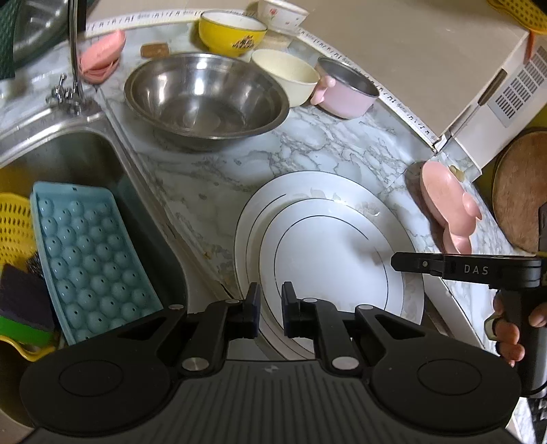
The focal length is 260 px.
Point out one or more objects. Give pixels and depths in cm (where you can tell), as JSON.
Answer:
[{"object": "sink", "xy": [68, 153], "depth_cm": 26.1}, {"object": "steel bowl", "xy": [205, 99], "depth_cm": 31.0}, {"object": "larger plate", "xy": [290, 191], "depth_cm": 24.5}, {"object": "blue ice tray", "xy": [88, 260], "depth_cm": 25.7}, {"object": "marble counter", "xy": [212, 191], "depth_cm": 24.8}, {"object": "cream bowl", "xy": [285, 76]}]

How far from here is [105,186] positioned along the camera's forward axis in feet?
1.103

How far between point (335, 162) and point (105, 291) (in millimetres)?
342

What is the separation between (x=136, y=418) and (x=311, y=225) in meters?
0.221

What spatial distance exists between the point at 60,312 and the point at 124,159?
0.595ft

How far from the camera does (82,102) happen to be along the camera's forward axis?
10.09 inches

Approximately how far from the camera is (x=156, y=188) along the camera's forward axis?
230mm

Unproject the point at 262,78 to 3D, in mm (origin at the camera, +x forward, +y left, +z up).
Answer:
(299, 11, 196)

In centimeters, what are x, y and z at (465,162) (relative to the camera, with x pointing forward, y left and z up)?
(53.7, -53.3, 17.7)

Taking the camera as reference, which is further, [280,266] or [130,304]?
[130,304]

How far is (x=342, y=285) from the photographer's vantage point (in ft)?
0.741

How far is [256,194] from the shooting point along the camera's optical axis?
0.732 ft

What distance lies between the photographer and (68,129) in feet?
0.805

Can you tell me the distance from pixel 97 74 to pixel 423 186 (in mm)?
523

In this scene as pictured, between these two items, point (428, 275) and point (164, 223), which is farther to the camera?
point (428, 275)

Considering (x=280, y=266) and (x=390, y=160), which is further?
(x=390, y=160)

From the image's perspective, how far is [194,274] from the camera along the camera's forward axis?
0.221 metres

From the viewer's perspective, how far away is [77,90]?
0.231 meters
